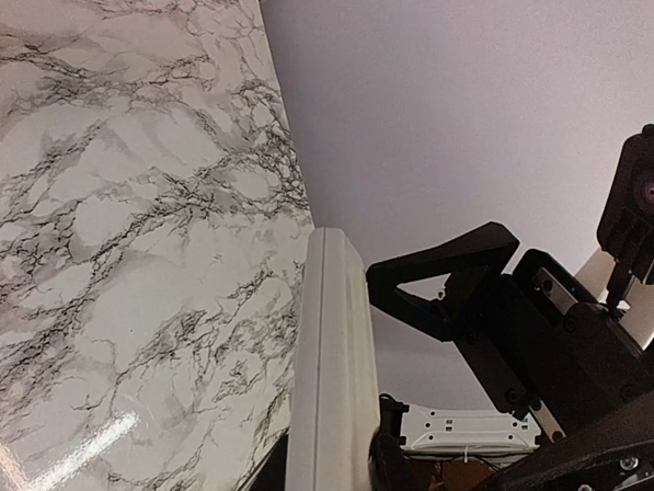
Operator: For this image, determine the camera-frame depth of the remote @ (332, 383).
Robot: About 80 millimetres from the camera.
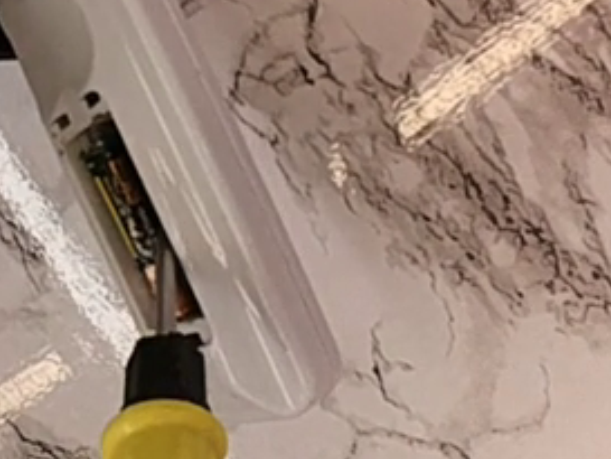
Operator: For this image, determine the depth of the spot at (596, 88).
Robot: About 244 millimetres from the camera.
